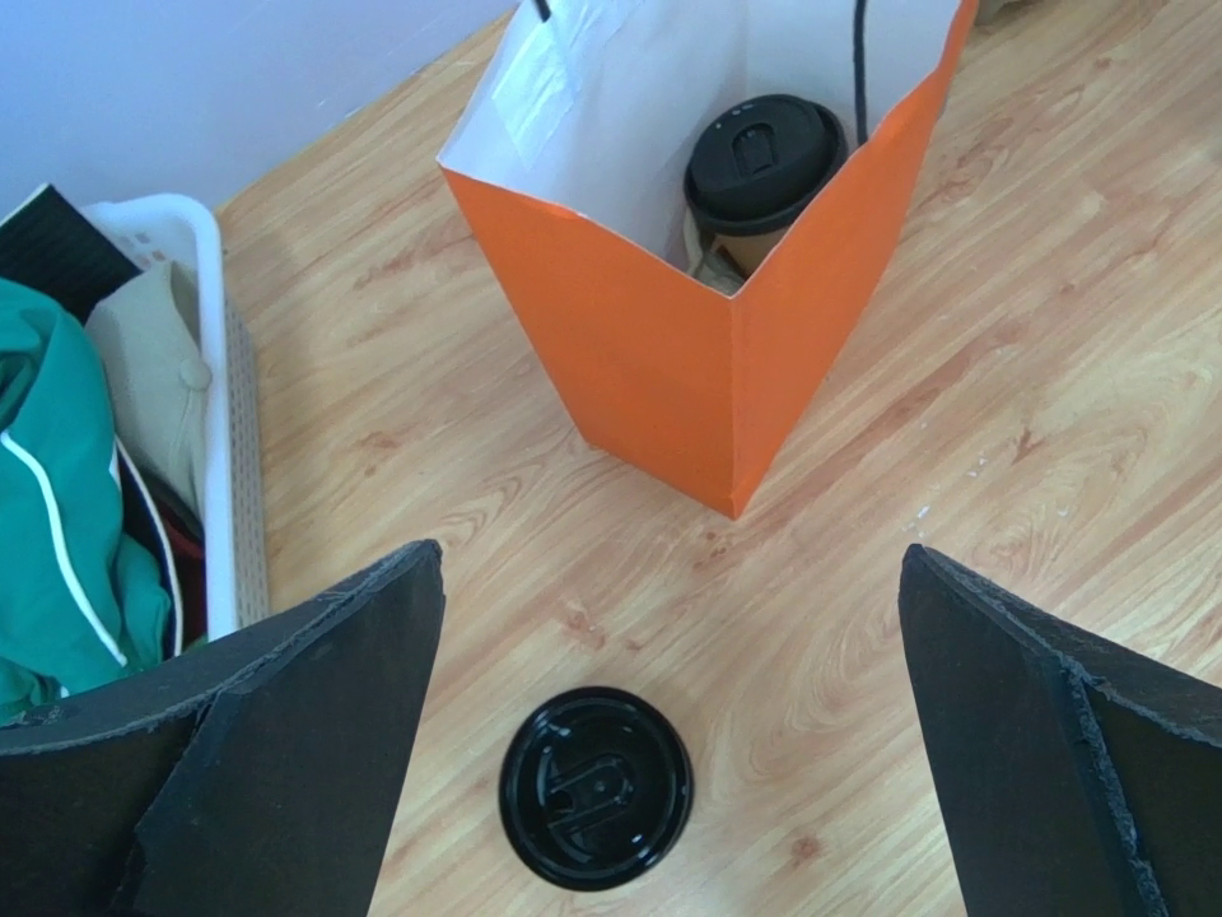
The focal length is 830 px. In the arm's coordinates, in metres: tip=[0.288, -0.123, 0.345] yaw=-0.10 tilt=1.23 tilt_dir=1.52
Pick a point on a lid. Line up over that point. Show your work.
Lid: at (596, 785)
Where the gripper would land: (740, 709)
Offset right in the image ≈ -0.067 m
Offset up in the image ≈ -0.040 m
Image right, in the arm's axes = (cos(yaw), sin(yaw)) = (cos(-0.10), sin(-0.10)) = (0.995, -0.100)
Image up, in the arm's axes = (-sin(yaw), cos(yaw)) = (0.100, 0.995)
Move = offset right · image right + offset up · image up = -0.067 · (0.995, -0.100) + (-0.040) · (0.100, 0.995) = (-0.071, -0.033) m
Goal = tip + move = (0.288, -0.123) + (-0.071, -0.033) = (0.217, -0.156) m
Length of the move = √((-0.071)² + (-0.033)²) = 0.078 m
Lined up to begin with (within 0.02 m)? 0.078 ≥ 0.02, so no
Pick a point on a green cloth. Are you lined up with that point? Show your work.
Green cloth: at (8, 600)
Where the gripper would land: (740, 709)
Offset right in the image ≈ -0.308 m
Offset up in the image ≈ 0.030 m
Image right, in the arm's axes = (cos(yaw), sin(yaw)) = (cos(-0.10), sin(-0.10)) = (0.995, -0.100)
Image up, in the arm's axes = (-sin(yaw), cos(yaw)) = (0.100, 0.995)
Move = offset right · image right + offset up · image up = -0.308 · (0.995, -0.100) + 0.030 · (0.100, 0.995) = (-0.303, 0.061) m
Goal = tip + move = (0.288, -0.123) + (-0.303, 0.061) = (-0.015, -0.062) m
Length of the move = √((-0.303)² + 0.061²) = 0.309 m
Lined up (within 0.02 m)? 0.309 ≥ 0.02, so no
